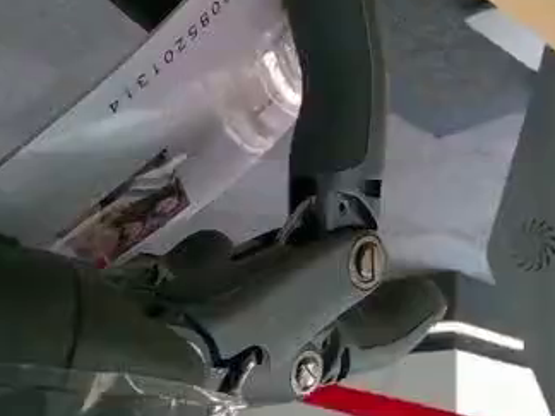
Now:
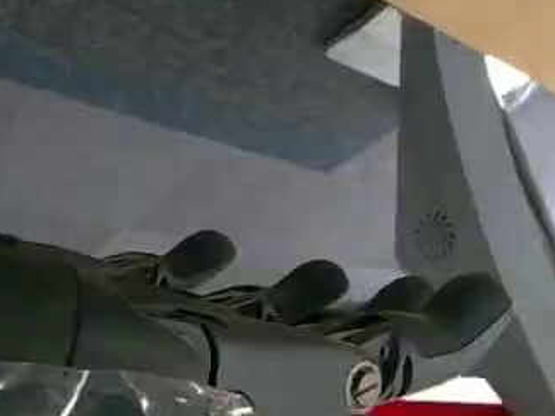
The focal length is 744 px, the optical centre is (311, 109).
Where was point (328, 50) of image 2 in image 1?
[469, 16]
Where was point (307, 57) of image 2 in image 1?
[443, 19]
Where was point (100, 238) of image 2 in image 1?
[199, 145]
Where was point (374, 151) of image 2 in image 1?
[494, 128]
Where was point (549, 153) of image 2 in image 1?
out of view
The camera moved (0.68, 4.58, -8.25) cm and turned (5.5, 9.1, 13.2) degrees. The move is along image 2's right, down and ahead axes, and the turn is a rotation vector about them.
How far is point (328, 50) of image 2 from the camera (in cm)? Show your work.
In image 1: (469, 16)
Lens distortion: small
Without the rotation = (469, 16) rotated by (-5.5, -9.1, -13.2) degrees = (332, 69)
Parallax in y = 69 - 50 = 19 px
Pixels from centre = 69 - 109 = -40 px
Depth = (focal length * move down - pixels from centre * move ahead) / parallax = (744 * 4.58 - (-40) * (-8.25)) / 19 = (3407.52 - 330) / 19 = 3077.52 / 19 = 162.0 cm
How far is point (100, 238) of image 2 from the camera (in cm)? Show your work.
In image 1: (199, 145)
Lens distortion: small
Without the rotation = (199, 145) rotated by (-5.5, -9.1, -13.2) degrees = (94, 259)
Parallax in y = 259 - 238 = 21 px
Pixels from centre = 259 - 109 = 150 px
Depth = (focal length * move down - pixels from centre * move ahead) / parallax = (744 * 4.58 - 150 * (-8.25)) / 21 = (3407.52 - (-1237.5)) / 21 = 4645.02 / 21 = 221.2 cm
